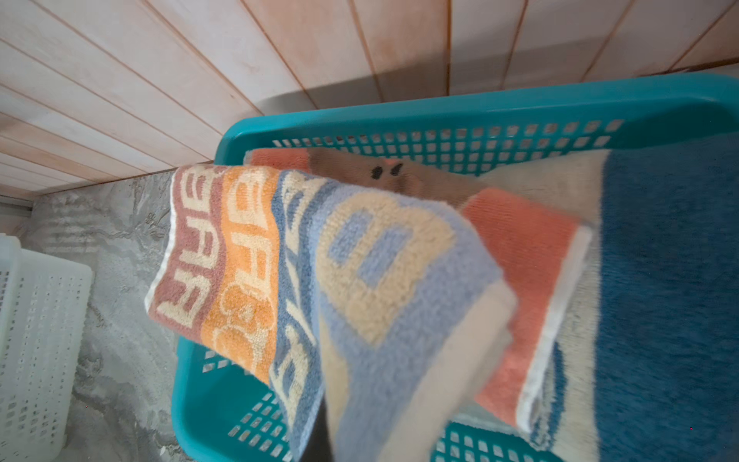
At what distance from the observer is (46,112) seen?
11.56 inches

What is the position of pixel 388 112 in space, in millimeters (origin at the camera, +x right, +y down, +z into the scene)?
(26, -76, 185)

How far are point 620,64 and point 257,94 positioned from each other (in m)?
0.33

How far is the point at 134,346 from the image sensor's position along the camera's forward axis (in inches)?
15.26

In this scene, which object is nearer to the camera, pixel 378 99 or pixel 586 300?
pixel 586 300

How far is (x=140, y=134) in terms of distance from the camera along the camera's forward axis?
33.3cm

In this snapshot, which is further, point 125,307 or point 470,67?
point 125,307

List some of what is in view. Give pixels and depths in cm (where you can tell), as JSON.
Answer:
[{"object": "folded block-lettered towel", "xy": [320, 260]}, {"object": "blue-cream towel", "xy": [659, 280], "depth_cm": 11.0}, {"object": "coral-orange towel", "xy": [516, 256], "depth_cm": 12.7}]

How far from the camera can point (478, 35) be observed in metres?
0.20

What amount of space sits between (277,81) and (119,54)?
130 mm

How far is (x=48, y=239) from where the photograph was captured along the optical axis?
51.7cm

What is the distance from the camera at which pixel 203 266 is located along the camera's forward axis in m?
0.17

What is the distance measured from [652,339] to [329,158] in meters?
0.21

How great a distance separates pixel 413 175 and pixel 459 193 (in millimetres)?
34

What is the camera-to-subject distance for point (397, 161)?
0.640 ft

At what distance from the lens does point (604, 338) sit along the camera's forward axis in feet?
0.41

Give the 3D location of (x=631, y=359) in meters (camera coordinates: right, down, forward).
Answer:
(0.125, 0.056, 0.115)

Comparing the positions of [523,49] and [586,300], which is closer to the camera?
[586,300]
